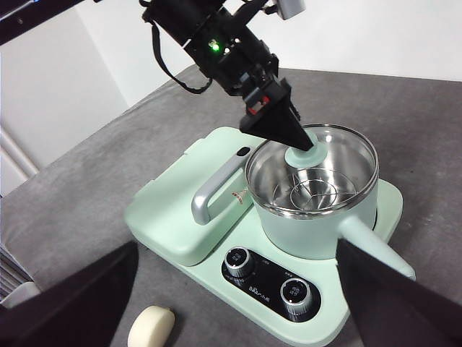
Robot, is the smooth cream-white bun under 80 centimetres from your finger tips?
Yes
